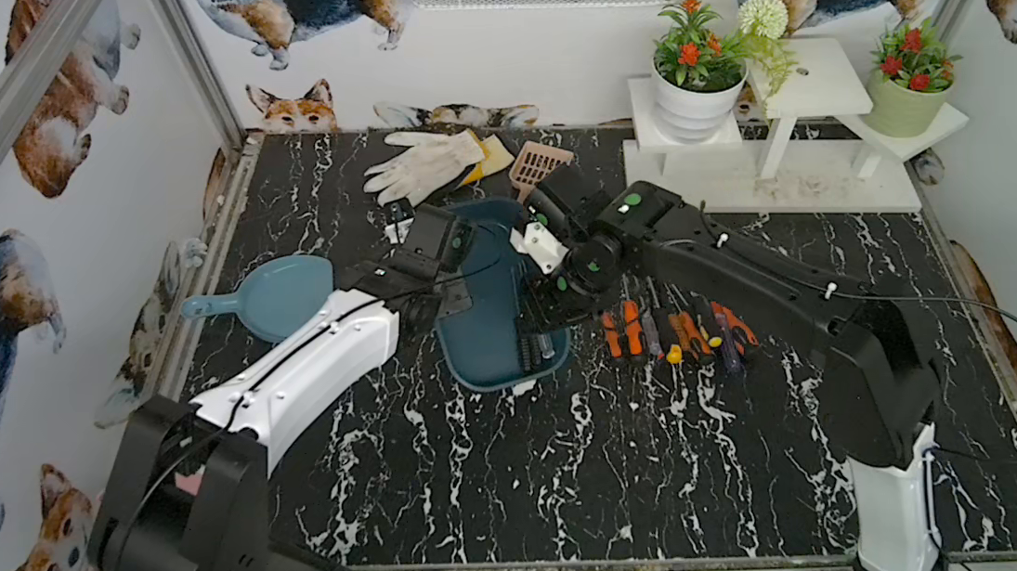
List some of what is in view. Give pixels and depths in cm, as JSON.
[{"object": "small orange handle screwdriver", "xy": [691, 327], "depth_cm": 96.7}, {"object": "white pot red flowers", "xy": [698, 72], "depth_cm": 88.9}, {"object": "blue dustpan scoop", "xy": [266, 298], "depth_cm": 102.9}, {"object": "yellow sponge", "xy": [496, 154], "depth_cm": 119.1}, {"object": "green pot red flowers", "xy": [908, 84], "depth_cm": 93.8}]
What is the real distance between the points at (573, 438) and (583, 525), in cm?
10.3
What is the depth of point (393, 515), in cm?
83.2
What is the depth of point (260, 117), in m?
1.248
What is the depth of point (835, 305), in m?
0.529
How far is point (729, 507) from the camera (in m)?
0.836
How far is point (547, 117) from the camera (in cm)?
127.0
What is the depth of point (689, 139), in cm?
99.6
